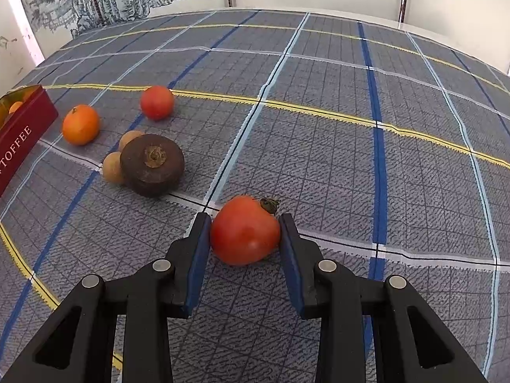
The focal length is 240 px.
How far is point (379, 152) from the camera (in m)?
0.158
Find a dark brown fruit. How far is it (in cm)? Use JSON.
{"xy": [151, 160], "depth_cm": 14.0}
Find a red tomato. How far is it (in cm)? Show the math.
Pixel: (245, 233)
Endpoints: (220, 210), (265, 256)
Size in the image = √((265 - 220)² + (256 - 210)²) = 64 px
Real size ≈ 2.9 cm
Distance = focal length · real size / size in the image = 240 · 2.9 / 64 = 10.9 cm
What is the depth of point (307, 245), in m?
0.089
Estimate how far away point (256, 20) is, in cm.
39.1
